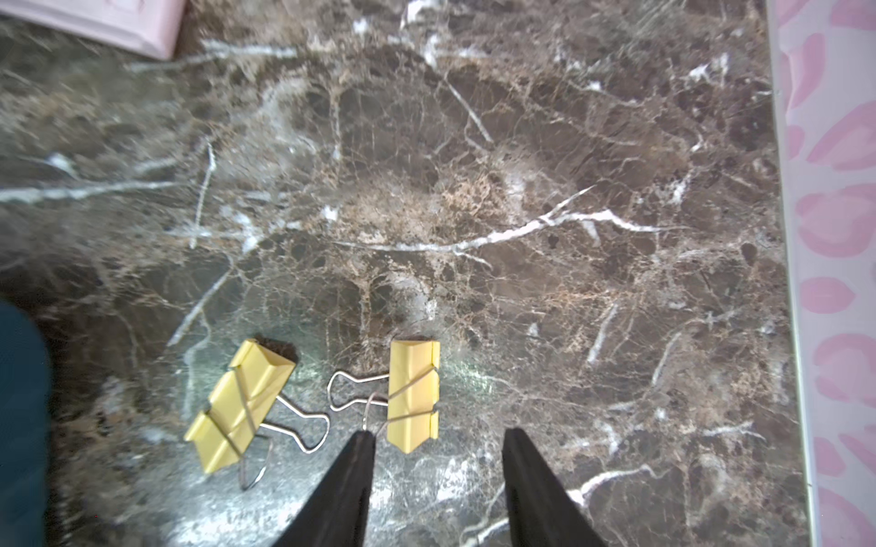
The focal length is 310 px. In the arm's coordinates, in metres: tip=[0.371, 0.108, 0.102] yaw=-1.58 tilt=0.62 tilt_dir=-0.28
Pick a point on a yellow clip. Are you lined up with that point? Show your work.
Yellow clip: pixel (415, 358)
Going straight down, the gripper lands at: (412, 397)
Offset right in the picture ≈ 0.001 m
Offset up in the picture ≈ 0.018 m
Picture right, in the arm's axes = (cos(yaw), sin(yaw)) = (cos(-1.58), sin(-1.58)) = (-0.009, -1.000)
Picture up, in the arm's axes = (-sin(yaw), cos(yaw)) = (1.000, -0.009)
Move = offset right × picture right + offset up × picture up = 0.001 × (-0.009, -1.000) + 0.018 × (1.000, -0.009) = (0.018, -0.001) m
Goal = tip + move = (0.371, 0.108) + (0.018, -0.001) = (0.389, 0.107) m
Length of the move = √(0.018² + (-0.001)²) = 0.018 m
Lined up (within 0.02 m)? 0.018 < 0.02, so yes
